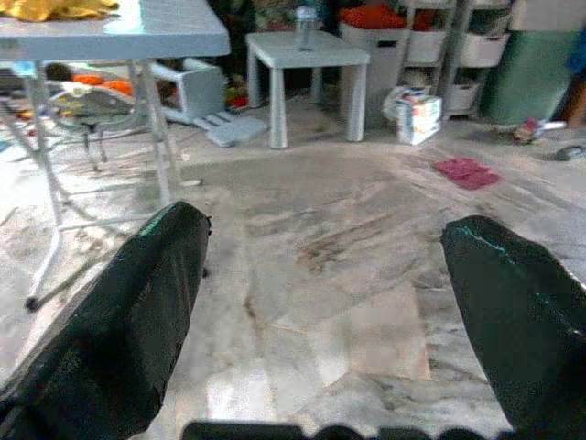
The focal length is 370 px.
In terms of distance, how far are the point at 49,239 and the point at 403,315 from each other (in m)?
1.227

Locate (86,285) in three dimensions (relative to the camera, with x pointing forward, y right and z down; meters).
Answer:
(0.066, -0.036, 0.012)

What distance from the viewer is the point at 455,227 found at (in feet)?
0.320

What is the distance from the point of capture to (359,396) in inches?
34.14

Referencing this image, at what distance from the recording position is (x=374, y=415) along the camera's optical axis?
2.735 feet

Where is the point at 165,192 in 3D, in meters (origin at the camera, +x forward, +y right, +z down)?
(1.217, -0.415, -0.084)

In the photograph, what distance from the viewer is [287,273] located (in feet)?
3.905

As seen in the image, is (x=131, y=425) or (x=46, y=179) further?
(x=46, y=179)

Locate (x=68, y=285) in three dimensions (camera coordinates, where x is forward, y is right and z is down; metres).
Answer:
(1.150, -0.692, 0.208)

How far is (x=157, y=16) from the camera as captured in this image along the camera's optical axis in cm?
83.3

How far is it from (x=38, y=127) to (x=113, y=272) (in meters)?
1.273

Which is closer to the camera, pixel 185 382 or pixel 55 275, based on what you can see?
pixel 185 382

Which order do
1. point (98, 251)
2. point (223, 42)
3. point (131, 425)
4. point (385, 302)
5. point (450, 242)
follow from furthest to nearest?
point (98, 251) → point (385, 302) → point (223, 42) → point (450, 242) → point (131, 425)

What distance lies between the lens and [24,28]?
678 millimetres

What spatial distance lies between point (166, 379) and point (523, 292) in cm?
7.2

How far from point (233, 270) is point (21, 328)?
23.35 inches

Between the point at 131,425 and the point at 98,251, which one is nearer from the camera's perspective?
the point at 131,425

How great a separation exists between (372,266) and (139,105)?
895mm

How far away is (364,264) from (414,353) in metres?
0.338

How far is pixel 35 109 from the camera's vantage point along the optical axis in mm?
1071

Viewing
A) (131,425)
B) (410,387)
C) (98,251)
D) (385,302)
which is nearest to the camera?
(131,425)

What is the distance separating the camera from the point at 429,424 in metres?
0.819

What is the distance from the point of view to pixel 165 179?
1212mm
